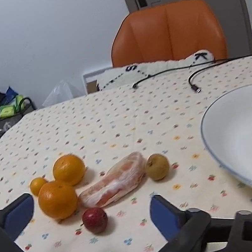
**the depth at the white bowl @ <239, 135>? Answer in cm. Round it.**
It's about 23cm away.

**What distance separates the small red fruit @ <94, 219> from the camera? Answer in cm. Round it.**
About 20cm.

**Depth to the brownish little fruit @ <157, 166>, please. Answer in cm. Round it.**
Its depth is about 23cm.

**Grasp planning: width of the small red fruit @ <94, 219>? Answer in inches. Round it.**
My estimate is 1in.

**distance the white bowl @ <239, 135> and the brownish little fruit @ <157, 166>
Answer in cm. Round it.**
They're about 11cm apart.

